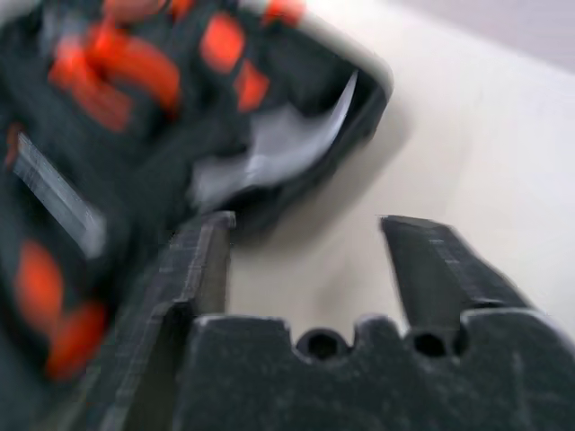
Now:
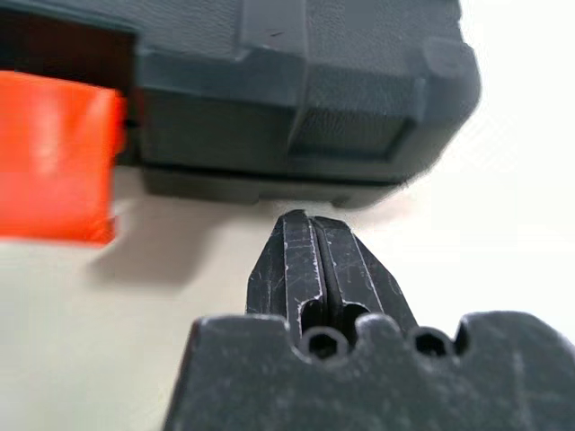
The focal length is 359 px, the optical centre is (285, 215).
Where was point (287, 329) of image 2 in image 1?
on the gripper
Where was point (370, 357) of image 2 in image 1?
on the gripper
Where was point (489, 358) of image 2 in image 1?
on the gripper
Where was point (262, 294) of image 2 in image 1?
on the gripper
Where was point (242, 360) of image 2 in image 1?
on the gripper
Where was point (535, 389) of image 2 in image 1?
on the gripper
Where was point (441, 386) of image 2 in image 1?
on the gripper
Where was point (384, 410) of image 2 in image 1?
on the gripper
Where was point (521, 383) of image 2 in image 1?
on the gripper
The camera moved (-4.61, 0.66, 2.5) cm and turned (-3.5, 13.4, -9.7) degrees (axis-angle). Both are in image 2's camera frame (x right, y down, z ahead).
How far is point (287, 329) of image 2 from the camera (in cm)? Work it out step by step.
Same point in image 1: it moves with the camera, so can't triangulate
Estimated depth: about 5.1 cm
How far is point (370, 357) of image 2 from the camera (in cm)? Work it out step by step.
Same point in image 1: it moves with the camera, so can't triangulate
Estimated depth: about 4.7 cm
